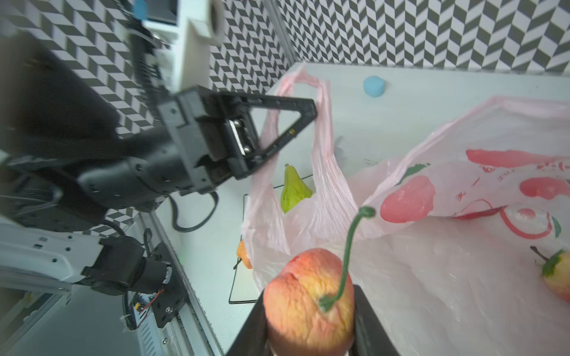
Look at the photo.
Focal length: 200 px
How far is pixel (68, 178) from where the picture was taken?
The depth is 158 millimetres.

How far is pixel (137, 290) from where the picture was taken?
The depth is 372 millimetres.

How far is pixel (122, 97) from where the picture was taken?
The depth is 512 millimetres.

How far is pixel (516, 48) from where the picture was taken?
The depth is 369 millimetres.

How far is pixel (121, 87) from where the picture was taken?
The depth is 504 millimetres.

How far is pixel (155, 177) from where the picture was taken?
The depth is 161 millimetres.

